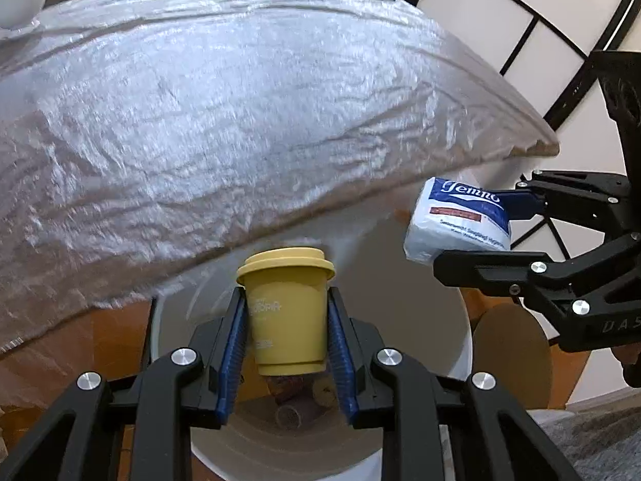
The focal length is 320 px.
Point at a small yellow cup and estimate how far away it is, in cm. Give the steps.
Location: (283, 282)
Opposite edges: (284, 248), (288, 375)
Size in pixels = √((288 − 284)² + (375 − 248)²) = 127 px
True size ≈ 4.4 cm
Distance = focal length × true size / size in pixels = 320 × 4.4 / 127 = 11.1 cm
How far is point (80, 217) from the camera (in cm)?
12.5
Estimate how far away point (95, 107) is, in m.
0.164
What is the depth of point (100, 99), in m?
0.168
